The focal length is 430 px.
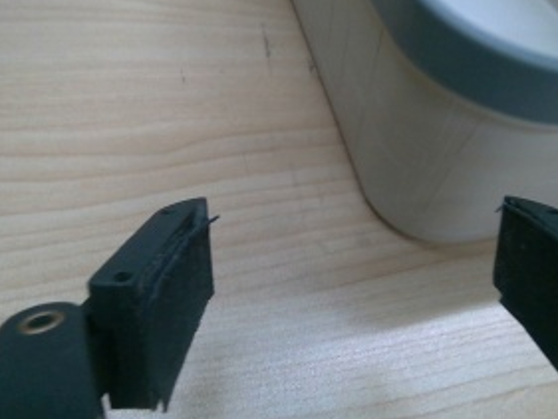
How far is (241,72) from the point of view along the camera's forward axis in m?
0.212

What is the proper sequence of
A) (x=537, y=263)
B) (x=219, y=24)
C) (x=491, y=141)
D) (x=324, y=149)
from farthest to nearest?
(x=219, y=24) > (x=324, y=149) > (x=491, y=141) > (x=537, y=263)

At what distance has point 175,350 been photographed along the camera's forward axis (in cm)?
7.9

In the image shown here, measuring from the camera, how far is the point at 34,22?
0.220 metres

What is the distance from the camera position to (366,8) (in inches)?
5.16

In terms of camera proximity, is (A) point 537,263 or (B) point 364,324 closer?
(A) point 537,263

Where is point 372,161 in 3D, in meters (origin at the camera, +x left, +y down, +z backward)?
(-0.034, -0.018, -0.156)

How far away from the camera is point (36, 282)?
148mm

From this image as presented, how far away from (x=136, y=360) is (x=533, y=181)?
0.401 ft

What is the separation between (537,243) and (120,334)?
0.078 meters

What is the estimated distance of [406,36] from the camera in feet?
0.339

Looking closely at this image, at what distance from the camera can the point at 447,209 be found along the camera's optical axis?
142 millimetres

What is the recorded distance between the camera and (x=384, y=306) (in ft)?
0.497

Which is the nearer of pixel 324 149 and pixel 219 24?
pixel 324 149

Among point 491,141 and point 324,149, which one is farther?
point 324,149

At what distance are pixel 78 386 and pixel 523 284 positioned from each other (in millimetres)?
83

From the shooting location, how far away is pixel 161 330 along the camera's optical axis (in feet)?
0.242

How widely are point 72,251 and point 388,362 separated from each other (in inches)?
4.50

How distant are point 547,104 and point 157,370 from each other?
9.6 cm

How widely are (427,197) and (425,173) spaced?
11 millimetres

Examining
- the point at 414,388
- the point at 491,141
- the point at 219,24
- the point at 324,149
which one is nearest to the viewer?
the point at 491,141

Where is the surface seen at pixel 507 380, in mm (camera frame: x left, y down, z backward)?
(-77, 57, -140)

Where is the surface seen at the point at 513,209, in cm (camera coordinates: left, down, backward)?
(-5.1, 0.0, -9.0)
